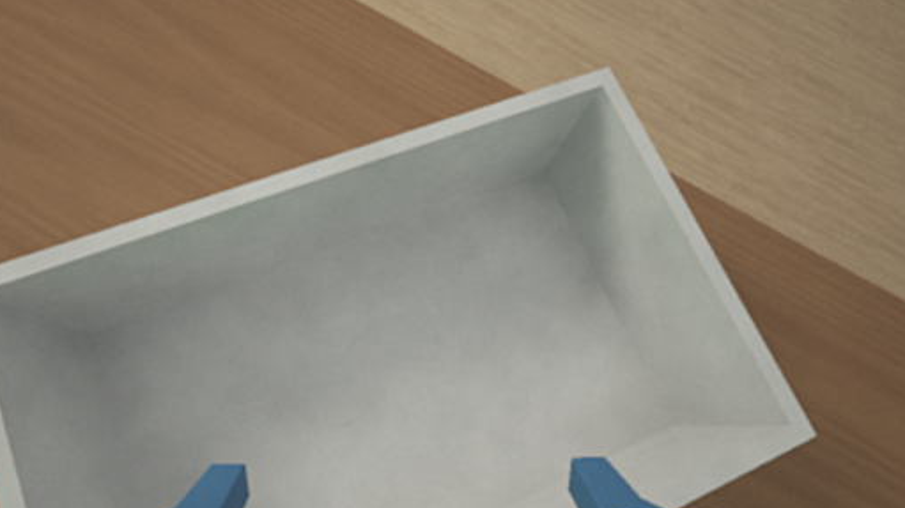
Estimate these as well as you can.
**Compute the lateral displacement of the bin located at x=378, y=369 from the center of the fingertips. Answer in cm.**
1.6 centimetres to the left

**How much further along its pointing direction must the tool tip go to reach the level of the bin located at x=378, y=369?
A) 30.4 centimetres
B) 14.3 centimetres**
B) 14.3 centimetres

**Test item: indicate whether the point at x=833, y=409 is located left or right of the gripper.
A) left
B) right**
B) right

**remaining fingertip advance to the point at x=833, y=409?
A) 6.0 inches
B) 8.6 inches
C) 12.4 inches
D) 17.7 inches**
A) 6.0 inches

